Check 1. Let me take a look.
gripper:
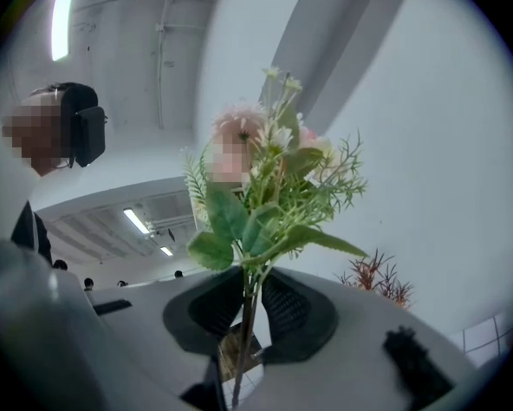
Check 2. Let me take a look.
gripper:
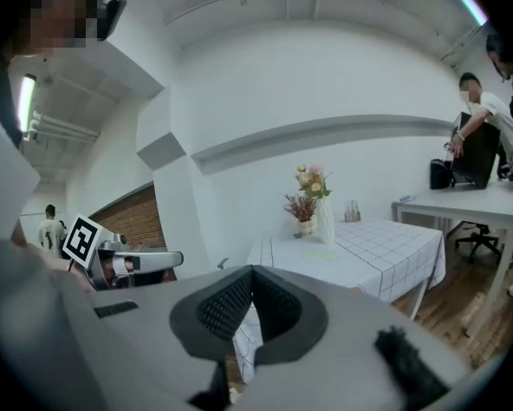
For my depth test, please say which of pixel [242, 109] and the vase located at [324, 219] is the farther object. pixel [242, 109]
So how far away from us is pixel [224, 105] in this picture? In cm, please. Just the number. 83.5
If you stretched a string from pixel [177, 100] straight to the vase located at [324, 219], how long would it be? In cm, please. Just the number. 134.6
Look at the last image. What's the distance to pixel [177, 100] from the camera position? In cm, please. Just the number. 78.7
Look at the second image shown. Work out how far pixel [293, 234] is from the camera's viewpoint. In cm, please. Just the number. 81.2
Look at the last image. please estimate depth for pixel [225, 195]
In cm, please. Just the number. 104.3
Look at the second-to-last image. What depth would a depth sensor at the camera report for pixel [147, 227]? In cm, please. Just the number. 250.6
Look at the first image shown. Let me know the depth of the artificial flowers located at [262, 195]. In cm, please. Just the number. 9.9
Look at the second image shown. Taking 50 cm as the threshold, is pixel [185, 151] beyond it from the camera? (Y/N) Y
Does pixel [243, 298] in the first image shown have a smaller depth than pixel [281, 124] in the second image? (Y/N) Y
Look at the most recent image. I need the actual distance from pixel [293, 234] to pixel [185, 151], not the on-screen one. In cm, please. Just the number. 96.6
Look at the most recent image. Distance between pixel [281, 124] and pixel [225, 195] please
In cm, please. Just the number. 68.1
